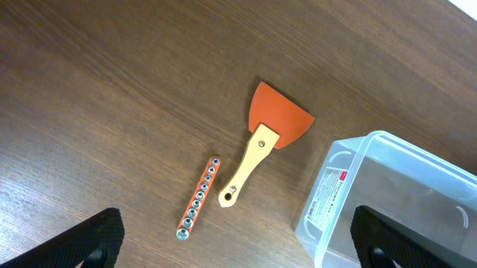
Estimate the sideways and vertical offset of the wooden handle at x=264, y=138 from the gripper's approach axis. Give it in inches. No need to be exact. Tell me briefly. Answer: You'd move 1 inch to the right and 3 inches down.
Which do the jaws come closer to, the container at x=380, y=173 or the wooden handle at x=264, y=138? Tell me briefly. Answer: That would be the wooden handle.
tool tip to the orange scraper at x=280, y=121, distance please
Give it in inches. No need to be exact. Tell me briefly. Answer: 11 inches in a straight line.
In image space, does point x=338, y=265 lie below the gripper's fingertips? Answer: Yes.
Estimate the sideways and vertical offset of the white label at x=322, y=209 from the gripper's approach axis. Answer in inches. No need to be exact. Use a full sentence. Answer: It's 4 inches to the right and 6 inches down in the gripper's frame.
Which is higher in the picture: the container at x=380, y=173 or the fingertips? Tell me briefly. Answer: The container at x=380, y=173 is higher in the picture.
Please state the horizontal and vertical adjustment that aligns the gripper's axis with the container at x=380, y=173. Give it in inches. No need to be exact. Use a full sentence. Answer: The gripper should go 9 inches to the right and 6 inches down.
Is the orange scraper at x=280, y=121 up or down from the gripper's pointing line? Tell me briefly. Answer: You'd move down.
